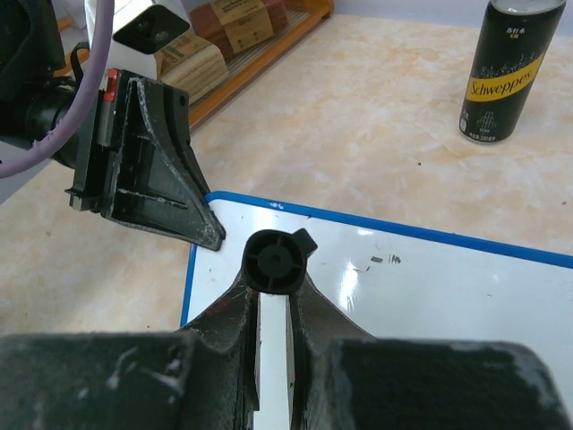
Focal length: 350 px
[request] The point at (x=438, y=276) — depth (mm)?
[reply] 184 millimeters
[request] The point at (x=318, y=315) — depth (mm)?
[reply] 91 millimeters
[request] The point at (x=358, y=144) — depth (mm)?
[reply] 432 millimeters
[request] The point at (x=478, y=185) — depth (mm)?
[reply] 358 millimeters
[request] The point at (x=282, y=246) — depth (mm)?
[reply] 88 millimeters
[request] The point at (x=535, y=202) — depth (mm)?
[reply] 333 millimeters
